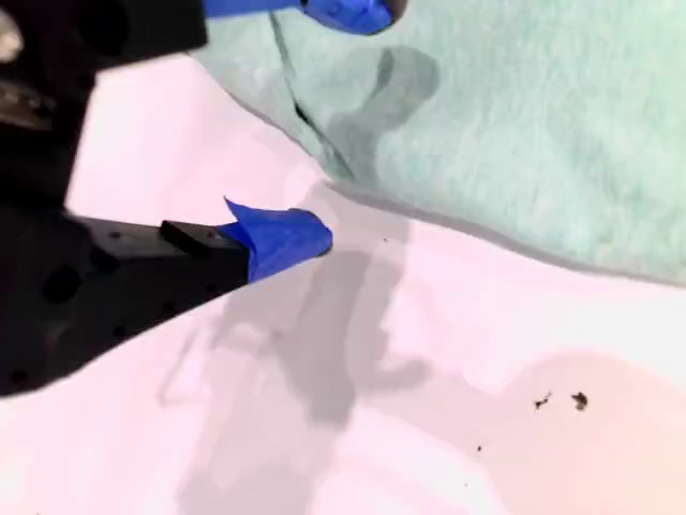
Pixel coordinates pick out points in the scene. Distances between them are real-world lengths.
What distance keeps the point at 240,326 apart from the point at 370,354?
0.164ft

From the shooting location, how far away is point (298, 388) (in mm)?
145

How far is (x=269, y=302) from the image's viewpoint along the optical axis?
6.12 inches

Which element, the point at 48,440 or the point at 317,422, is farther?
the point at 48,440

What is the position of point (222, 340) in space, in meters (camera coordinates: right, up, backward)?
(-0.051, -0.036, -0.163)

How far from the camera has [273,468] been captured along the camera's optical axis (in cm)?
14.4

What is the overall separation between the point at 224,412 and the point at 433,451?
0.073 meters

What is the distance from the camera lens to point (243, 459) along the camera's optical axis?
150 mm

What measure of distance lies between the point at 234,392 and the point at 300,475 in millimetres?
37

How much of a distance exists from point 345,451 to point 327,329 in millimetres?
38

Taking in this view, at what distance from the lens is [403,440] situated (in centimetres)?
12.8

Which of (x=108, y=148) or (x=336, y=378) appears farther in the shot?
(x=108, y=148)

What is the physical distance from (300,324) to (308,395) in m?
0.024

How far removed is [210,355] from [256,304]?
0.091ft

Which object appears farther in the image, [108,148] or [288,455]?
[108,148]

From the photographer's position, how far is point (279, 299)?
0.506ft

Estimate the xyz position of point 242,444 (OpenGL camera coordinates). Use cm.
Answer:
(-4.0, -7.0, -15.1)

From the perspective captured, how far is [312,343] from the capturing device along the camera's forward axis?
146mm

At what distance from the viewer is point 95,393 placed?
18.7cm

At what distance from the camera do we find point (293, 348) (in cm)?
14.8

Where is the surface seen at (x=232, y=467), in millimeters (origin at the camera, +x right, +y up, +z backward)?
(-44, -78, -152)
